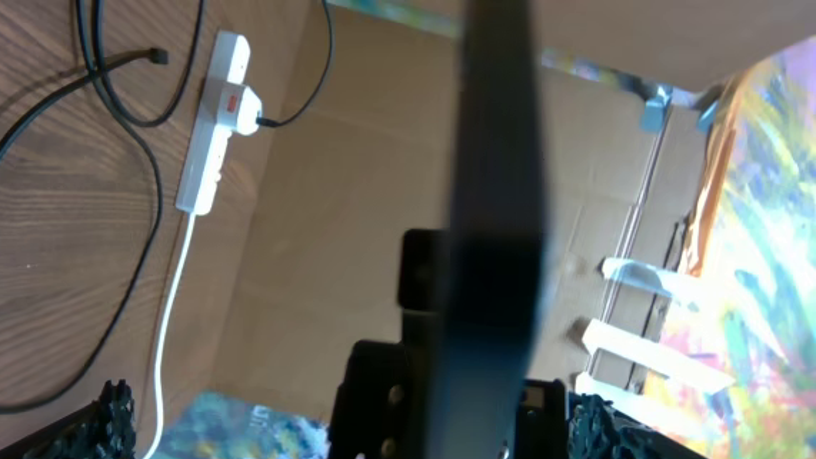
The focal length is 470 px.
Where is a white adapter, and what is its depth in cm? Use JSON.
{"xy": [230, 107], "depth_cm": 49.6}
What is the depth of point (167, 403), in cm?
68.8
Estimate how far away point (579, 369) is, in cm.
95.9
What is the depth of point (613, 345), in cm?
95.7
